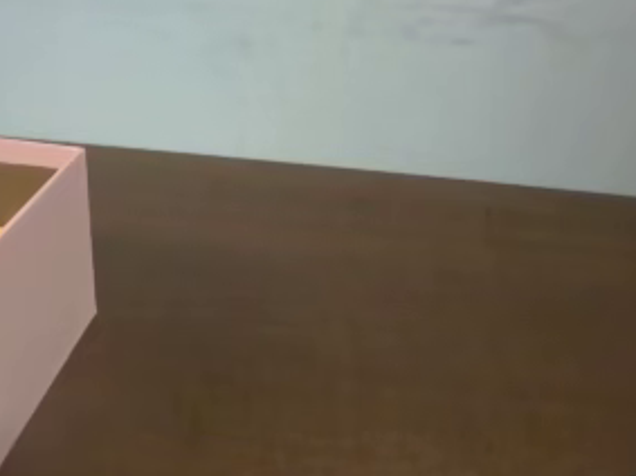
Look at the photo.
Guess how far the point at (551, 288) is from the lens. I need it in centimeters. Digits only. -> 49.3
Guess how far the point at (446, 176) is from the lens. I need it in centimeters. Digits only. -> 63.8
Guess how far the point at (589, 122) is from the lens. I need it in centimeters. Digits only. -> 60.7
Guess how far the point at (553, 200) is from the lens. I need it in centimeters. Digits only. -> 61.0
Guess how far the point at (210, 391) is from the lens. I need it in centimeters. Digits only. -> 36.8
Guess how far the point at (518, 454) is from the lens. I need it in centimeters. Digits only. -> 35.7
